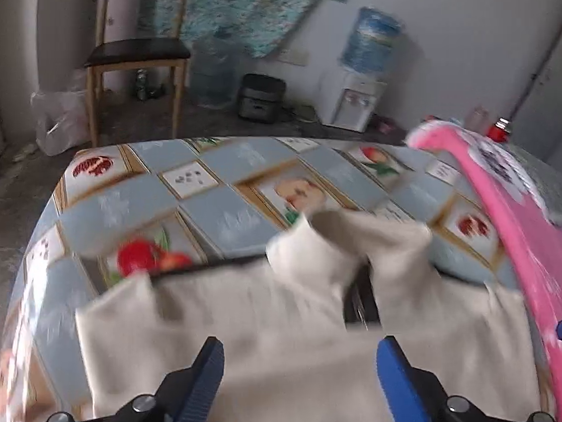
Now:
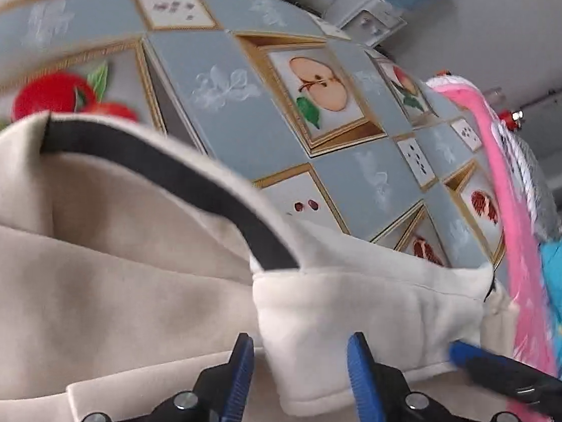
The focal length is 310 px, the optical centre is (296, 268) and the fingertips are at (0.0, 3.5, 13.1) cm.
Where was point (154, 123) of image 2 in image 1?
[201, 260]
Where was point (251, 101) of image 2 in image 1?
[255, 227]
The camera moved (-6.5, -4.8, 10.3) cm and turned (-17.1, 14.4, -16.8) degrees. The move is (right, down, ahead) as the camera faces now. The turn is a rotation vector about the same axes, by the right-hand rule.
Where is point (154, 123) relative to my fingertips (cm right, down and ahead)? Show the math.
Same point in image 1: (201, 260)
Lens distortion: too large to triangulate
Estimated depth ≈ 14.4 cm
Right of the camera ≈ -7.8 cm
Down from the camera ≈ -8.0 cm
From the fingertips = (right, down, depth) - fingertips = (-7.8, -8.0, 14.4) - (0.0, 3.5, 13.1) = (-7.8, -11.5, 1.3) cm
Between the fingers? no
